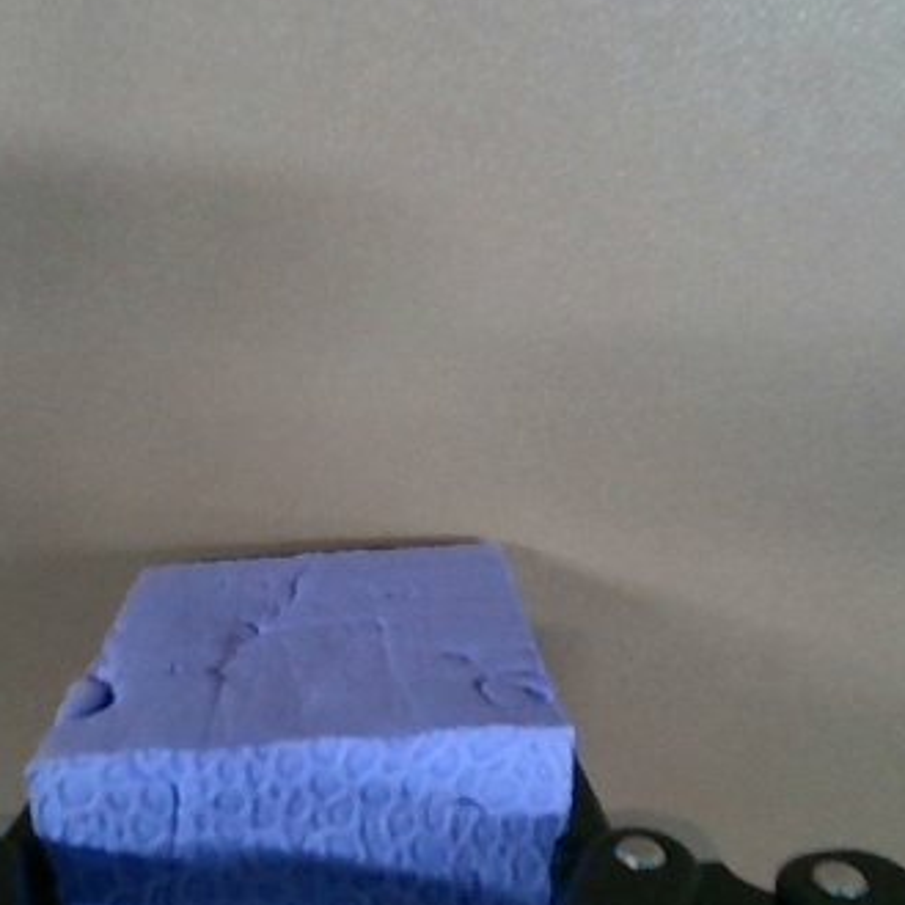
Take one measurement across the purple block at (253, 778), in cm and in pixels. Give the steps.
True size ≈ 5.7 cm
Edges: (28, 781), (570, 776)
Size in pixels = sqrt((570 - 28)^2 + (781 - 776)^2) = 542 px
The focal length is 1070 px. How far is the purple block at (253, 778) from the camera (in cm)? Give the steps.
Depth = focal length * true size / size in pixels = 1070 * 5.7 / 542 = 11.3 cm
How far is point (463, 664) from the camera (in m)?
0.126
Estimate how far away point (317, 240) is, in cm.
16.7
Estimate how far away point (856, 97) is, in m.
0.161
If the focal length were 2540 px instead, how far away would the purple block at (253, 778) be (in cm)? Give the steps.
Depth = focal length * true size / size in pixels = 2540 * 5.7 / 542 = 26.7 cm
